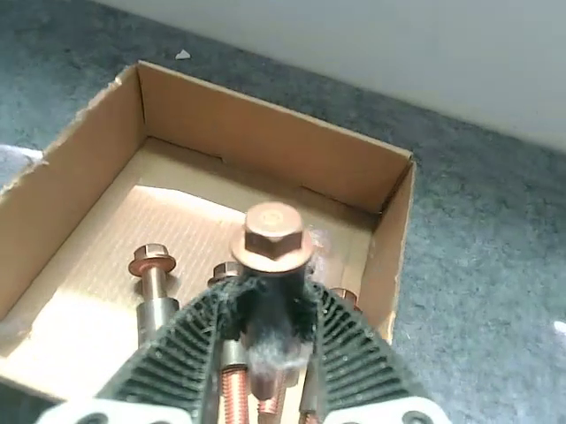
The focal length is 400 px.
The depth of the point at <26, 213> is 170 mm.
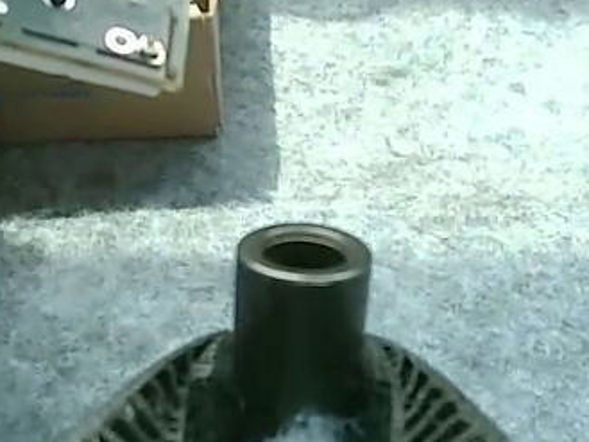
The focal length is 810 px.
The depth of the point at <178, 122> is 231 mm.
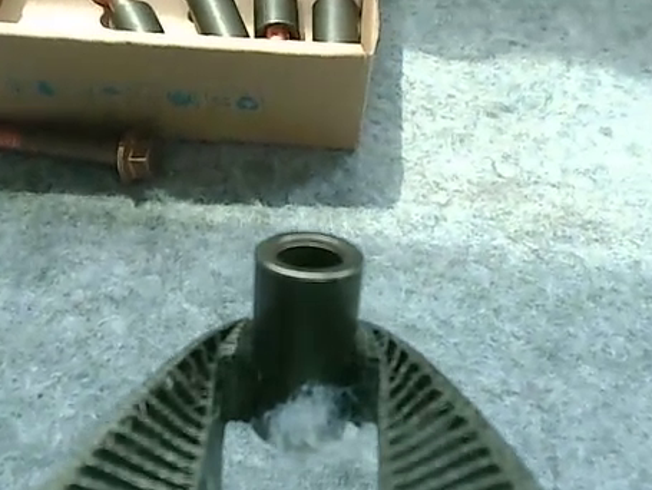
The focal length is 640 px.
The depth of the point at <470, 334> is 208 mm.
